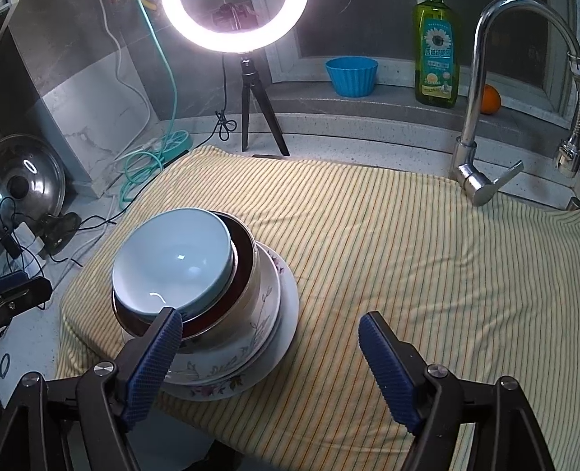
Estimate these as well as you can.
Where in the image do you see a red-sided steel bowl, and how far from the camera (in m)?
Red-sided steel bowl not visible

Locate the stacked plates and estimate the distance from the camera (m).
(x=267, y=352), 0.240 m

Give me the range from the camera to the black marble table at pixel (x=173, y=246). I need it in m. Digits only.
Black marble table not found

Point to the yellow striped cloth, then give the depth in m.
(x=425, y=270), 0.298 m

